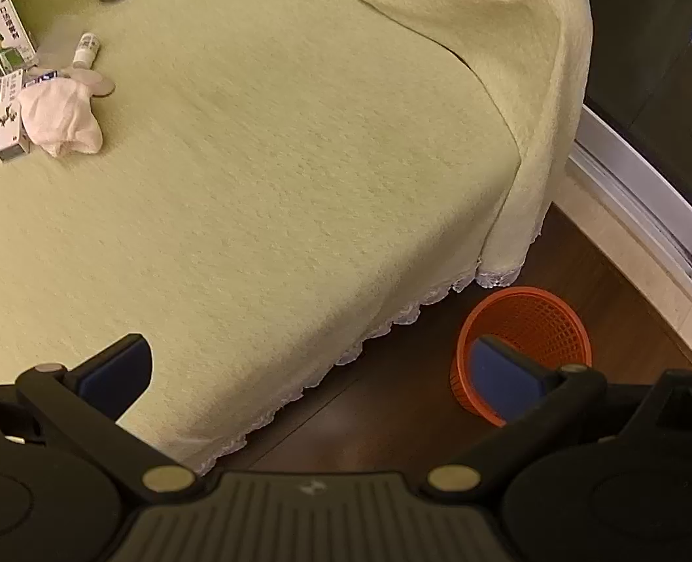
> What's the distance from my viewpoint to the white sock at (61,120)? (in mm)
409mm.
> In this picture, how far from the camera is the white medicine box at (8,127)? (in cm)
41.9cm.
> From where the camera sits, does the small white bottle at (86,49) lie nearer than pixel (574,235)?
Yes.
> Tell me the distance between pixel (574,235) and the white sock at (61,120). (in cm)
88.3cm.
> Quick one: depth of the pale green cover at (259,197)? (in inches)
17.0in.
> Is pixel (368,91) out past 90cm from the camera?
No.
